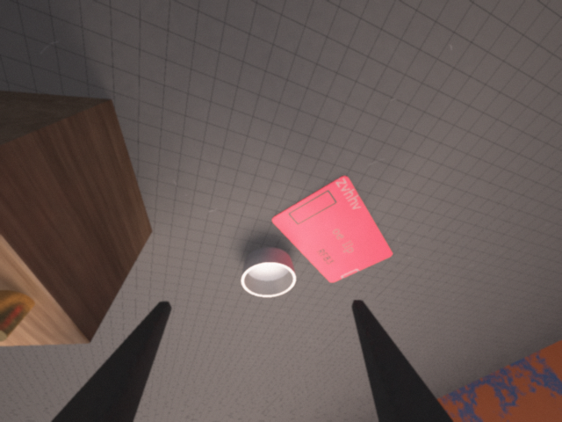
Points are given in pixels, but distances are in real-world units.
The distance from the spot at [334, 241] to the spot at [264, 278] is 6.1 centimetres.
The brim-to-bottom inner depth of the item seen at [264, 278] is 1.3 centimetres.
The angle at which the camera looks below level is 53°.
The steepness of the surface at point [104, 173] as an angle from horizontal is 90°.
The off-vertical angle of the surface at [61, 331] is 90°.
